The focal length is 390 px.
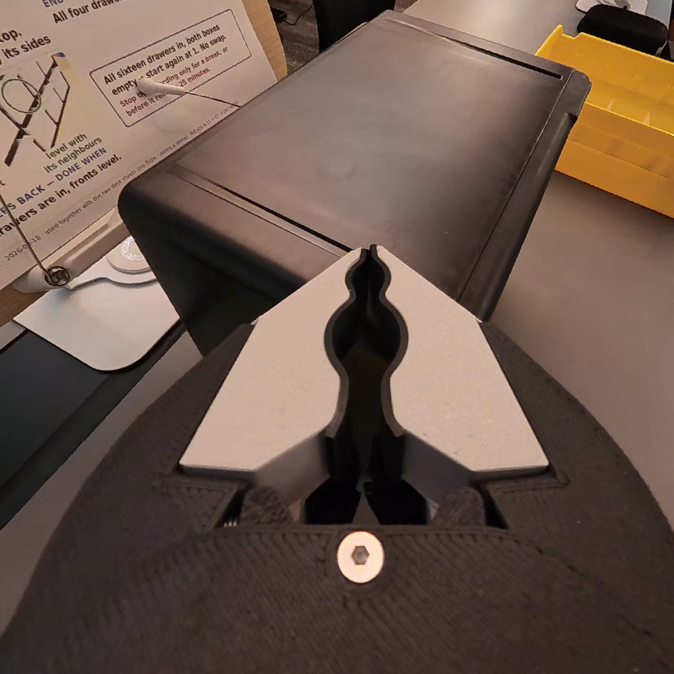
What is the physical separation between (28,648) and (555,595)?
0.06 meters

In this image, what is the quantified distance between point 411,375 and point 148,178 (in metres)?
0.15

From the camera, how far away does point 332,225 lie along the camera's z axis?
15.9 cm

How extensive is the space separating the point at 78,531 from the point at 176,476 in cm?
1.4

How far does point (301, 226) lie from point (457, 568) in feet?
0.44

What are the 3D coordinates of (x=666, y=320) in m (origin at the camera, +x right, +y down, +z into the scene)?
(0.362, -0.020, 0.394)

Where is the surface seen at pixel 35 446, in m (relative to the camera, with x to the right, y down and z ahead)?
(-0.224, 0.077, 0.331)

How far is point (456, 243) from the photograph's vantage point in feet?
0.51

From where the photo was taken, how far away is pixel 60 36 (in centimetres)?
20.8

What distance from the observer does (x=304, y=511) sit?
1.012 feet

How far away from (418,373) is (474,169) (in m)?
0.14

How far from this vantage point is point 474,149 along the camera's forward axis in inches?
7.25

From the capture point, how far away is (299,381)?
0.274ft

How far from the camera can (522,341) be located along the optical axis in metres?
0.38

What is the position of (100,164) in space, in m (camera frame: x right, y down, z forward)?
(-0.144, -0.108, 0.242)

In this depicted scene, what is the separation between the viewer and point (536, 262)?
426mm

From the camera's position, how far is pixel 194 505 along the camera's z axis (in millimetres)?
66
